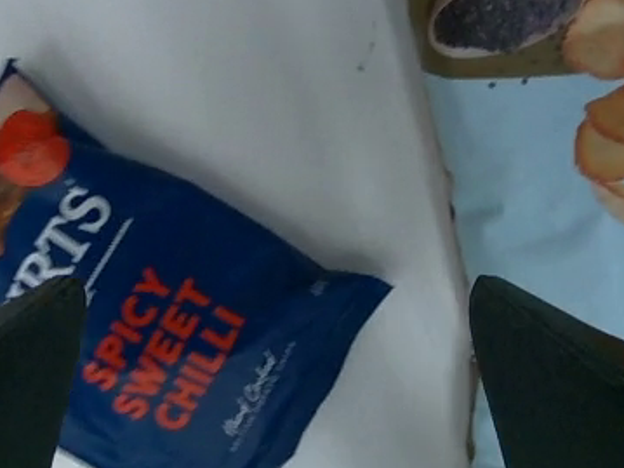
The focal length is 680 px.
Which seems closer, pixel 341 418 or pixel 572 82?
pixel 572 82

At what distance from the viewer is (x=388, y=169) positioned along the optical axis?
0.30 metres

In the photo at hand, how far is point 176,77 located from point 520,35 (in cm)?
14.4

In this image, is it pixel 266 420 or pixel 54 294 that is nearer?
pixel 54 294

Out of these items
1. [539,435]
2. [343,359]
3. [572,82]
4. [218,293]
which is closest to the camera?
[539,435]

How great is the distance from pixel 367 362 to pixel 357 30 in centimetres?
14.7

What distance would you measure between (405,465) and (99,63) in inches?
8.84

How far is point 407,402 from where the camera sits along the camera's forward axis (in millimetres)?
311

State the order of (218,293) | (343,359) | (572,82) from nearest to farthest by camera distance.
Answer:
(572,82) < (218,293) < (343,359)

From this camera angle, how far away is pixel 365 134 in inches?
11.75

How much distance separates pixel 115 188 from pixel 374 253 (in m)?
0.12

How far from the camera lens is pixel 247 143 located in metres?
0.30

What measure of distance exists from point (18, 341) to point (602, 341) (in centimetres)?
9.3

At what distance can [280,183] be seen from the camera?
0.978 ft

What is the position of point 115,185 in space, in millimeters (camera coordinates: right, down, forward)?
(-78, -19, 267)

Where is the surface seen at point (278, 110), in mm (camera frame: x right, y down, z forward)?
(-15, -54, 295)

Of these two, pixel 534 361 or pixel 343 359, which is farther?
pixel 343 359

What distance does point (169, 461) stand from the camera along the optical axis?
28.3cm

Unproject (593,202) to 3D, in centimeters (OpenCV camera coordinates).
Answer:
(9.4, -1.1, 23.0)

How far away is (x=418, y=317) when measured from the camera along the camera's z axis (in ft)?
1.01

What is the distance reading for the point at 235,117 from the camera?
0.966ft

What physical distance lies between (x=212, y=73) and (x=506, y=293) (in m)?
0.20

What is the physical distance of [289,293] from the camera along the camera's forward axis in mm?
278
